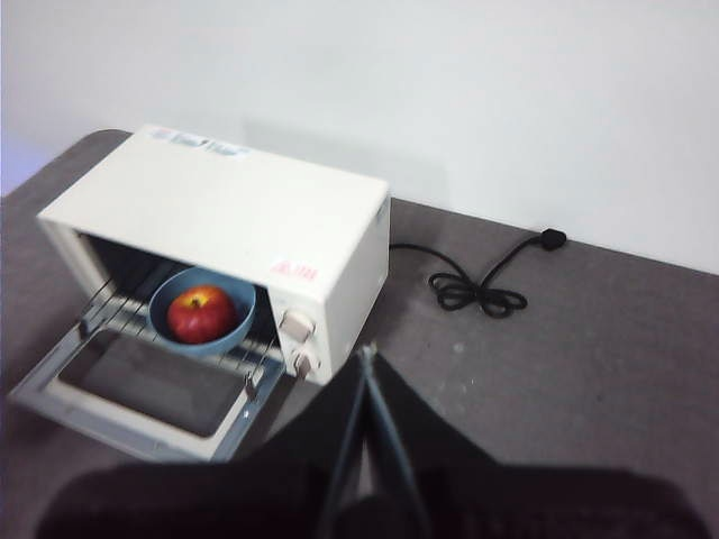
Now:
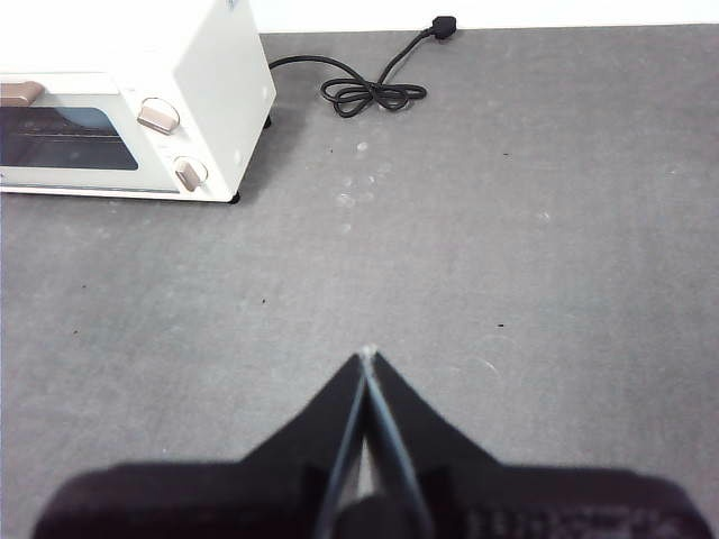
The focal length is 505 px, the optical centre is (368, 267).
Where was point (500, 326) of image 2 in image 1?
out of view
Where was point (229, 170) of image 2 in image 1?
[337, 360]
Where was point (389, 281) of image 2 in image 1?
hidden
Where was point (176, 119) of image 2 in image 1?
[312, 330]
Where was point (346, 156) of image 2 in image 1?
[442, 355]
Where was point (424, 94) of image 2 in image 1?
[524, 305]
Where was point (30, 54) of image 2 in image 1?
[200, 244]
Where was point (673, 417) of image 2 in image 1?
out of view
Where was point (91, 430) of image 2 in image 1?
out of view
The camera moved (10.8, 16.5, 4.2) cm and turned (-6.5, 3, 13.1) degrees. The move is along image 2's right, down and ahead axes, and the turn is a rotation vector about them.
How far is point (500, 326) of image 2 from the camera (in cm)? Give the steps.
In image 1: out of view, so can't triangulate
Estimated depth: about 49.8 cm
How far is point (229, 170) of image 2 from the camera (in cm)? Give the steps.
In image 1: (337, 360)
Lens distortion: small
With the camera's turn undone = (337, 360) rotated by (6.5, -3, -13.1) degrees = (326, 310)
Disparity in y = 310 - 170 = 140 px
Pixels from centre = 310 - 267 = 43 px
Depth = (focal length * move down - pixels from centre * move ahead) / disparity = (505 * 16.5 - 43 * 4.2) / 140 = (8332.5 - 180.6) / 140 = 8151.9 / 140 = 58.2 cm
